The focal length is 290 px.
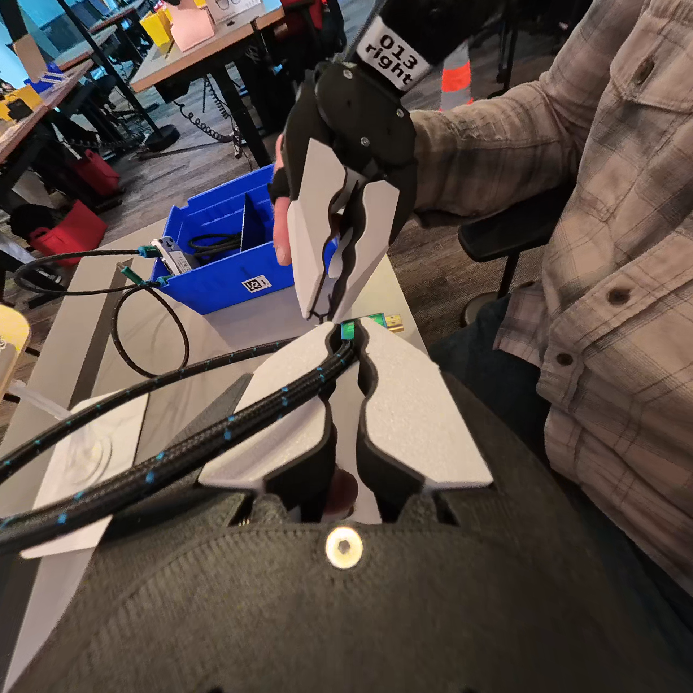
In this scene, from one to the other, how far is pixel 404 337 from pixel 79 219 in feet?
9.877

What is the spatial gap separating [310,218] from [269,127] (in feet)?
9.654

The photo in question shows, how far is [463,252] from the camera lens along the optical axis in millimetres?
1305

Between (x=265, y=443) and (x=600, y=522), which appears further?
(x=600, y=522)

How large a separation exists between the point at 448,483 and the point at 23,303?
340.5cm

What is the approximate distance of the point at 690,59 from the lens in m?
0.169

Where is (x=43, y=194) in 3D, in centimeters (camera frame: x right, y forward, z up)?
(-263.1, 252.7, 132.2)

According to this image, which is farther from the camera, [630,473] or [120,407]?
[120,407]

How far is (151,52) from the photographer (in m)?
1.574

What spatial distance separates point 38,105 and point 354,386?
135.12 inches

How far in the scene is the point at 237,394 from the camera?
0.086 metres

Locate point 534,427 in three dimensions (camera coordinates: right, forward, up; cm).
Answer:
(21.5, 33.1, -9.2)

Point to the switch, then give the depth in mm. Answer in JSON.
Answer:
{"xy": [170, 258], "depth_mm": 478}

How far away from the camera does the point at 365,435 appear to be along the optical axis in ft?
0.240

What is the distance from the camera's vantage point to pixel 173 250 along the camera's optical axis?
1.601 ft

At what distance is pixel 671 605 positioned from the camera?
0.222 m

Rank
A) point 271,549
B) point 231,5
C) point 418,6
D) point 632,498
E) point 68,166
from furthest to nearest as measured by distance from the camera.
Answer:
point 68,166 → point 231,5 → point 632,498 → point 418,6 → point 271,549

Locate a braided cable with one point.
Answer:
[225, 431]

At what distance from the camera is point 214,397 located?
17.22 inches

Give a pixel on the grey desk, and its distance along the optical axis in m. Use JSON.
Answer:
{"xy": [232, 337], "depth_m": 0.486}
